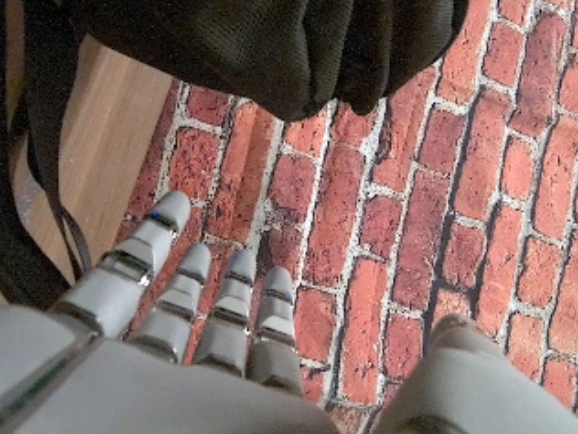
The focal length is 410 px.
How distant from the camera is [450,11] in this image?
0.620 ft

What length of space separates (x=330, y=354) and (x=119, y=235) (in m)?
0.314

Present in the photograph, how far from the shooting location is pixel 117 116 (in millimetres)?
389

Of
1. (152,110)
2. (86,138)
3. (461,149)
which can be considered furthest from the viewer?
(461,149)

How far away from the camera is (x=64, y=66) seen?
0.648ft

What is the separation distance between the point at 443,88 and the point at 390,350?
14.40 inches

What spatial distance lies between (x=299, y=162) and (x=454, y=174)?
241mm

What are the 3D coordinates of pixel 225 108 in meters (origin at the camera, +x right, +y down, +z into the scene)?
(-0.085, -0.131, 0.562)

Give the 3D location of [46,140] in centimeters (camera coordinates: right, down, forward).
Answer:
(-11.7, -3.4, 19.7)

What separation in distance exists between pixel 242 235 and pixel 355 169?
0.187 meters

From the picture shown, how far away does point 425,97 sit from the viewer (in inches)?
24.85

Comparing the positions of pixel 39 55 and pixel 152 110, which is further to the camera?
pixel 152 110

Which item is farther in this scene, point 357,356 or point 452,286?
point 452,286

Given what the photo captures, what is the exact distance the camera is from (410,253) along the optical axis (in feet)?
1.960

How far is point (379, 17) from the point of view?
0.578 ft

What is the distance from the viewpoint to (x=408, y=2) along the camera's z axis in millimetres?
169

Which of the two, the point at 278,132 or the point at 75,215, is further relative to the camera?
the point at 278,132

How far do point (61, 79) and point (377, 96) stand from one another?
0.527 ft

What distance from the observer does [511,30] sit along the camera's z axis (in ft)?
2.213

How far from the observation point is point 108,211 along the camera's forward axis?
0.450 meters

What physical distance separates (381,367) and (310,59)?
460mm

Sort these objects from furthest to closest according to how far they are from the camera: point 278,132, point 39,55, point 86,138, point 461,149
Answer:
point 461,149 > point 278,132 > point 86,138 > point 39,55

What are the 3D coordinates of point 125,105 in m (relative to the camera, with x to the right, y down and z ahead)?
(-0.158, -0.097, 0.399)
